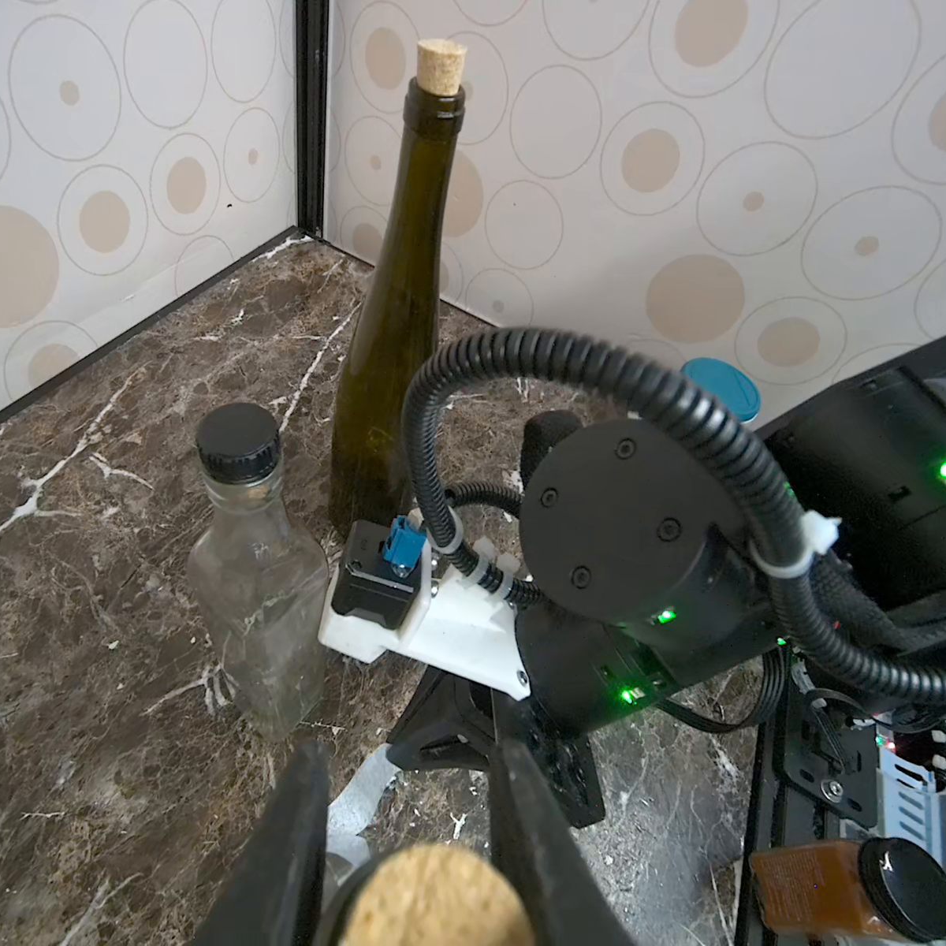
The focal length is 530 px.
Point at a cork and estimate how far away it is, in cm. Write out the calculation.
Pixel: (436, 897)
Endpoints: (355, 894), (517, 894)
Apparent size = 517 - 355 = 162 px
Physical size: about 1.9 cm
Depth = focal length * physical size / apparent size = 530 * 1.9 / 162 = 6.2 cm
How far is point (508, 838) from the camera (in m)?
0.073
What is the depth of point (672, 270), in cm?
61.9
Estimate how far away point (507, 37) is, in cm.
56.6
